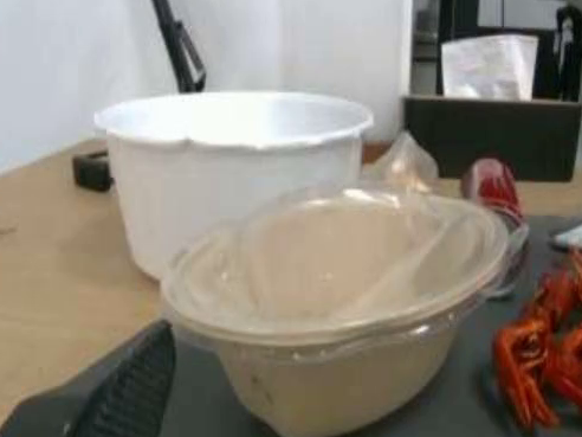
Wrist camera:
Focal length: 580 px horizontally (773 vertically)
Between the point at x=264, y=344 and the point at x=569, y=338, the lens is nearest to the point at x=264, y=344.
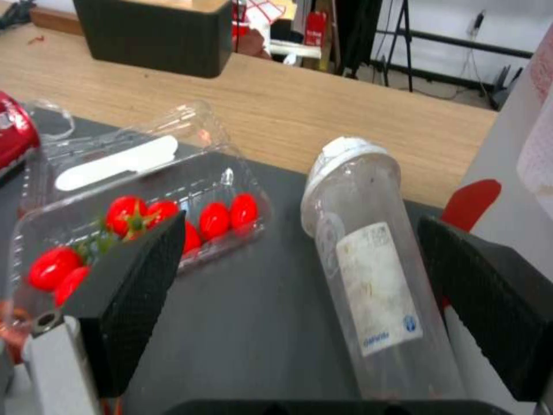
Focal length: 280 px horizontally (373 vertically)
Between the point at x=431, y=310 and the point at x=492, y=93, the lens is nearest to the point at x=431, y=310.
